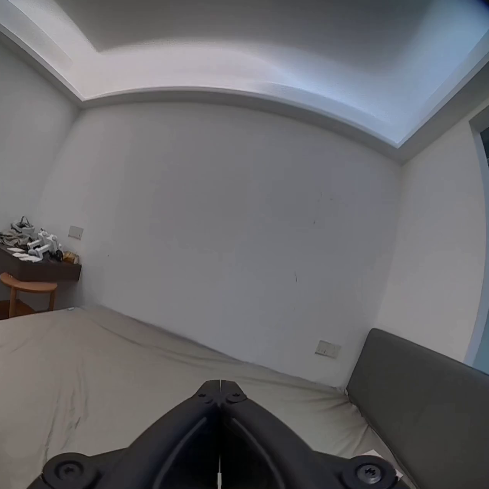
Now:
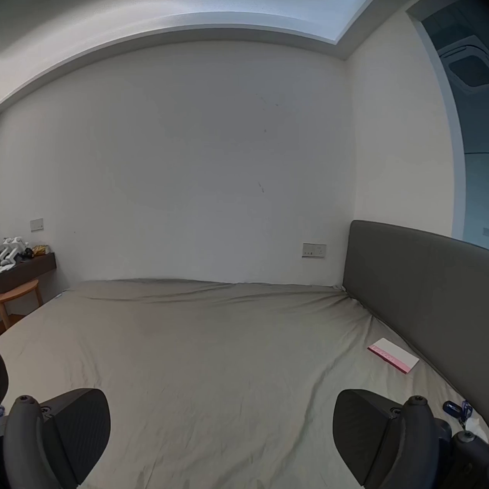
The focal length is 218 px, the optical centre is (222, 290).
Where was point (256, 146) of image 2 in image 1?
[301, 236]
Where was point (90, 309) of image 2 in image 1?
[98, 337]
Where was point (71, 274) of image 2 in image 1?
[89, 292]
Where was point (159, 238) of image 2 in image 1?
[185, 294]
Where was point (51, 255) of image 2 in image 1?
[78, 266]
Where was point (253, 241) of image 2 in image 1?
[273, 326]
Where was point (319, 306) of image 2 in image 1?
[318, 406]
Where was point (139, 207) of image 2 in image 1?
[176, 259]
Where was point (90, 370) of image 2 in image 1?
[80, 401]
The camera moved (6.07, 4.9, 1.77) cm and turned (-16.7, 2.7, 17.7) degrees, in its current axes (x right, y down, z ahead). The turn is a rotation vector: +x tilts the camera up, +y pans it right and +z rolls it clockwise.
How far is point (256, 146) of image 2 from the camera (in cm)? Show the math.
Same point in image 1: (301, 236)
Lens distortion: too large to triangulate
Depth ≈ 118.9 cm
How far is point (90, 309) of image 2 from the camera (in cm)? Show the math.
Same point in image 1: (98, 337)
Lens distortion: too large to triangulate
Depth ≈ 106.5 cm
